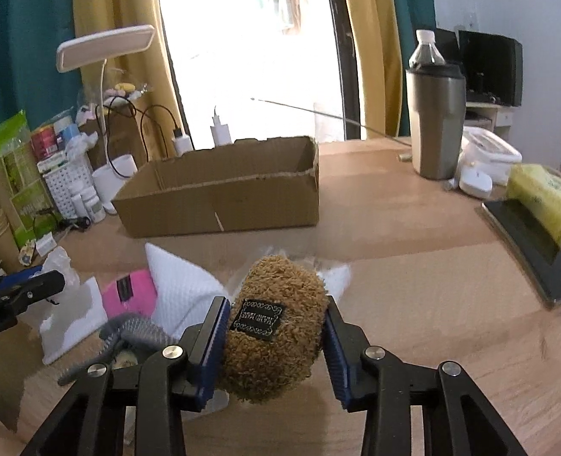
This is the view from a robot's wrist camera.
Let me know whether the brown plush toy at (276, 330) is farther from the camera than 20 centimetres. nope
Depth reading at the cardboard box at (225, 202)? 27.5 centimetres
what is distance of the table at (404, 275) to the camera 21.2 centimetres
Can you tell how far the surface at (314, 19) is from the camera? 122.3 centimetres
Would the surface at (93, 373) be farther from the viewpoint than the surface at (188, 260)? nope
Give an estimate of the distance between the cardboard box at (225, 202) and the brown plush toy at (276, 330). 20.0 centimetres
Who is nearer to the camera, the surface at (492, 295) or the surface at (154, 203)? the surface at (492, 295)
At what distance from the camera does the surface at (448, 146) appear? 29.7 centimetres
